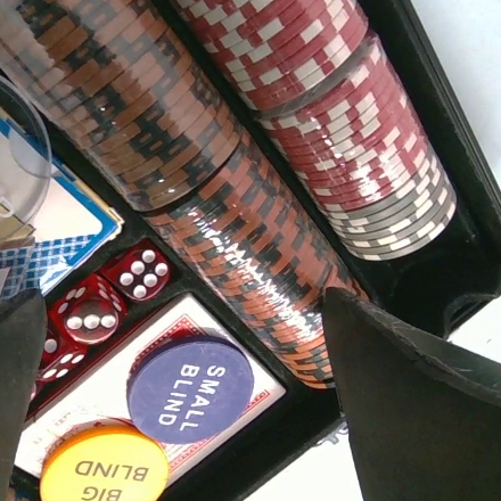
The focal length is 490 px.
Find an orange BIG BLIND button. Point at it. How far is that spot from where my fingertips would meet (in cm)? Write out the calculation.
Where the fingertips would meet: pixel (182, 298), depth: about 14.9 cm
Orange BIG BLIND button: pixel (105, 468), depth: about 18.2 cm
Forward = object depth - fingertip depth = 18.2 - 14.9 = 3.3 cm
Right of the fingertips: about -2.9 cm
Down from the fingertips: about 6.8 cm
Distance = sqrt(forward^2 + right^2 + down^2) = sqrt(3.3^2 + (-2.9)^2 + 6.8^2) = 8.1 cm
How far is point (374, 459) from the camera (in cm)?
10.9
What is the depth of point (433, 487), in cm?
8.3
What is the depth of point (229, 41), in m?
0.122
